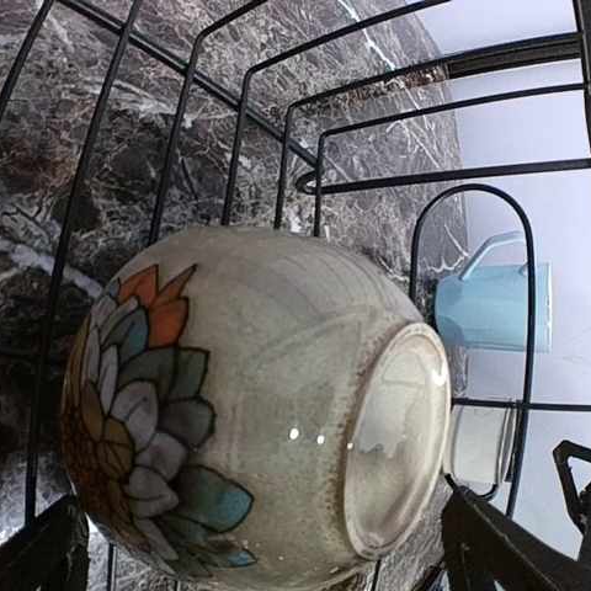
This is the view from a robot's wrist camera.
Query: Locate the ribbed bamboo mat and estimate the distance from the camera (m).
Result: This photo doesn't show any ribbed bamboo mat.
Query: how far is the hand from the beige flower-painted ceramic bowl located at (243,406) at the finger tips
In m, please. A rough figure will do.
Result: Approx. 0.04 m
